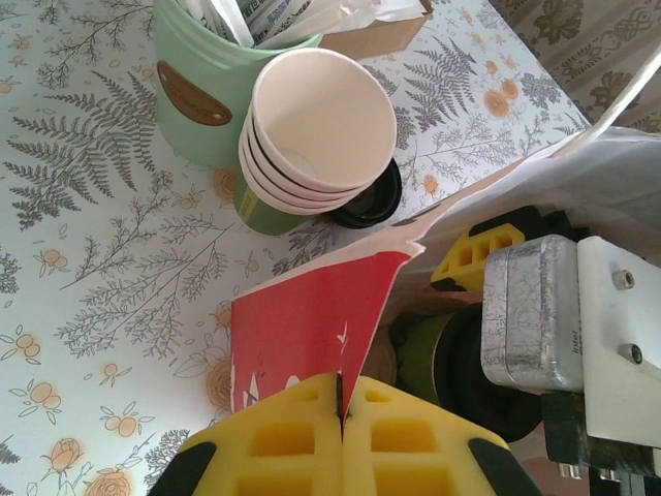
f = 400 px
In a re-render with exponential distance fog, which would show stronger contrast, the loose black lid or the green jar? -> the green jar
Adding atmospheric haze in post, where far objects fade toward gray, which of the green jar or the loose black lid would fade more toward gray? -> the loose black lid
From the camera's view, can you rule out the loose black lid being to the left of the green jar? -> yes
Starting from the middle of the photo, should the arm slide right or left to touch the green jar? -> left
